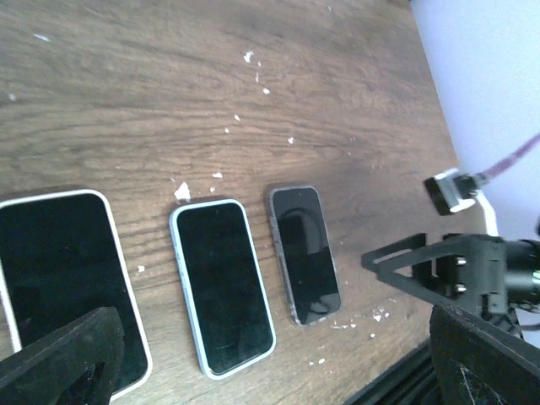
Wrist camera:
From where the picture was taken, the black phone near <297, 218> is about 373mm away.
Relative to where the gripper currently aims, the phone case near <197, 337> lies 64mm to the left and 144mm down.
Only counting the approach direction, the phone case near <197, 337> is forward of the fingertip plane by 132mm.
To reach the black phone near <297, 218>, the hand has to go right.
